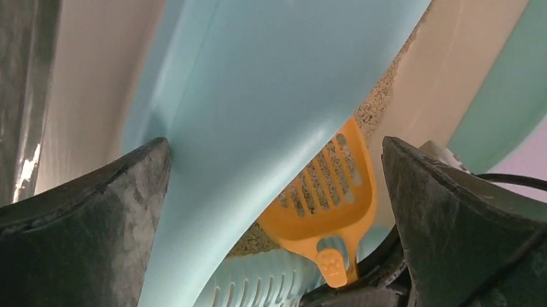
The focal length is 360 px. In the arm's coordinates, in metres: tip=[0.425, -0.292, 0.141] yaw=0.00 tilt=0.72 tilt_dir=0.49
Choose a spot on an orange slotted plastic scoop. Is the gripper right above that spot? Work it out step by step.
Orange slotted plastic scoop: pixel (330, 201)
Going straight down, the gripper lands at: (275, 146)
Offset right in the image ~ 0.071 m
Offset up in the image ~ -0.107 m
Image right, in the arm's axes = (cos(yaw), sin(yaw)) = (cos(0.00), sin(0.00)) = (1.000, 0.000)
Image up, in the arm's axes = (-sin(yaw), cos(yaw)) = (0.000, 1.000)
Move = offset right * image right + offset up * image up = 0.071 * (1.000, 0.000) + (-0.107) * (0.000, 1.000) = (0.071, -0.107) m
New position = tip + move = (0.425, -0.292) + (0.071, -0.107) = (0.496, -0.399) m
Length of the move = sqrt(0.071**2 + (-0.107)**2) = 0.128 m
Lined up (within 0.02 m)? 0.128 >= 0.02, so no
